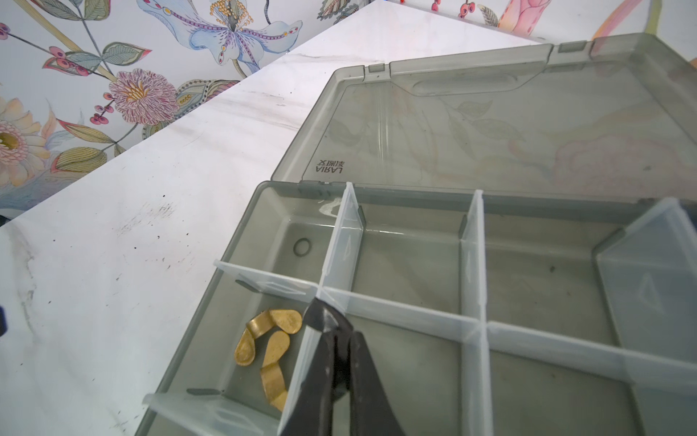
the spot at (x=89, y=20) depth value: 32.3 centimetres.
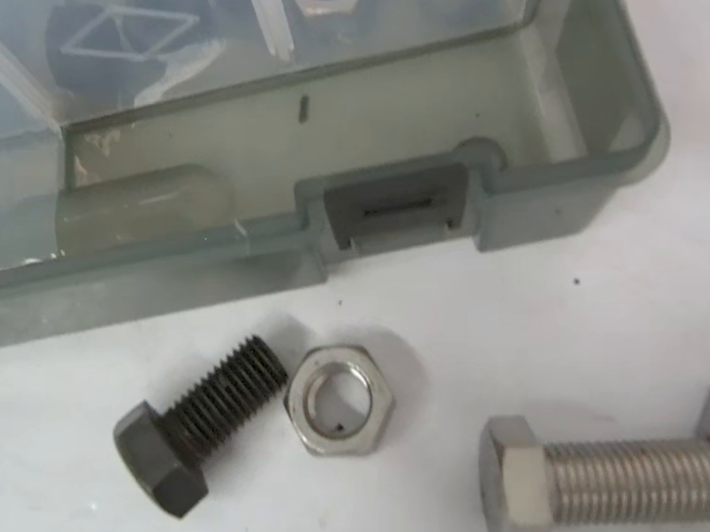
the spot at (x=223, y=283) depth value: 15.3 centimetres.
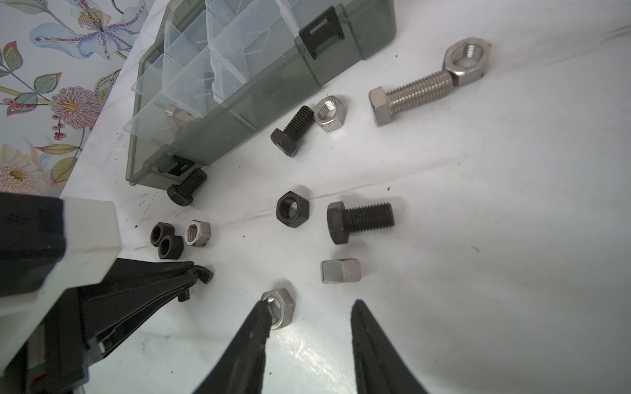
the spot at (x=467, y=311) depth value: 11.5 centimetres.
